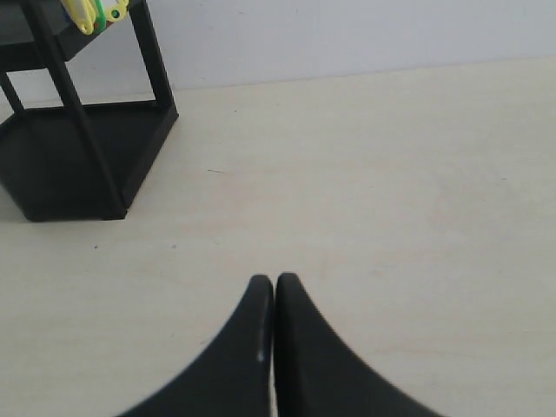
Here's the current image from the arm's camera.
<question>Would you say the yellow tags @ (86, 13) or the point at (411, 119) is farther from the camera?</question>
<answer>the point at (411, 119)</answer>
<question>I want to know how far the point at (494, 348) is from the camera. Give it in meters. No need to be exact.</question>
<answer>0.28 meters</answer>
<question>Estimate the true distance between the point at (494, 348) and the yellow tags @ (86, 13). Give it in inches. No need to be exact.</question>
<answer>15 inches</answer>
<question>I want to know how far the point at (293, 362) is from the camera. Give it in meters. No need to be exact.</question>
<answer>0.08 meters</answer>
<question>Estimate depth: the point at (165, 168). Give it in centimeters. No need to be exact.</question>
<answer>51 centimeters</answer>
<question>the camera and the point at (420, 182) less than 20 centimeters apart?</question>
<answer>no</answer>
